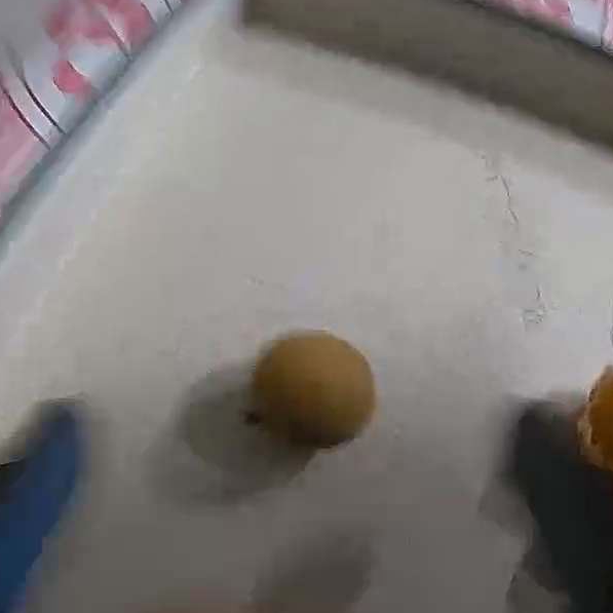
(1) Looking at the picture, what's the actual width of the brown fruit, in millimeters?
Solution: 27 mm.
(2) Please tell me the depth of the brown fruit as seen from the camera. Use millimeters.
Solution: 123 mm.
